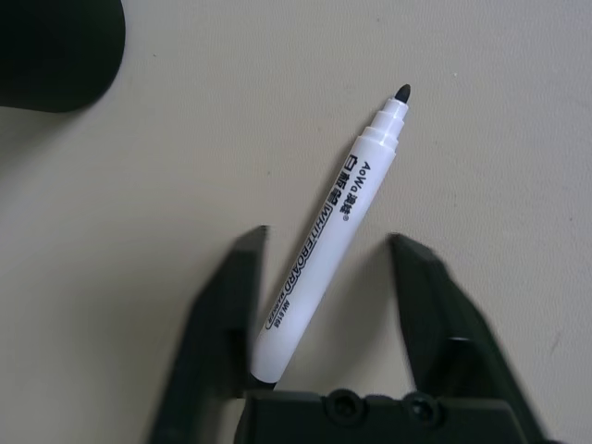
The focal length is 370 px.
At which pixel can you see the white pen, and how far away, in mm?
[330, 239], 126 mm

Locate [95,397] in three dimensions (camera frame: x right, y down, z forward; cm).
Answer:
(-9.6, 8.3, 17.4)

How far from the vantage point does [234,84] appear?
0.453ft

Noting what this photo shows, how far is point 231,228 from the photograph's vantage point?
14.7 centimetres

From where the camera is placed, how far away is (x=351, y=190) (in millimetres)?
124

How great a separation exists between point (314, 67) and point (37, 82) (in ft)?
0.307

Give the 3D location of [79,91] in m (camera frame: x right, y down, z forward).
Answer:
(-0.083, -0.051, 0.138)

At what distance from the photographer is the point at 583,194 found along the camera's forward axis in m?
0.120

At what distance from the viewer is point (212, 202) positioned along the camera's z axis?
14.7 cm

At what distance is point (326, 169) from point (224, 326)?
0.250 feet

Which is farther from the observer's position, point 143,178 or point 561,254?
point 143,178

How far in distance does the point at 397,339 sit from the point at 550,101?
0.098 meters

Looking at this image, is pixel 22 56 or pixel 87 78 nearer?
pixel 22 56

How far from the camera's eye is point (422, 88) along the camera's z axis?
125 mm

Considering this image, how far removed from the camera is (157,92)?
0.145 metres

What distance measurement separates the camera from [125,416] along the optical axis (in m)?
0.172

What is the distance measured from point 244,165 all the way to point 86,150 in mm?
71
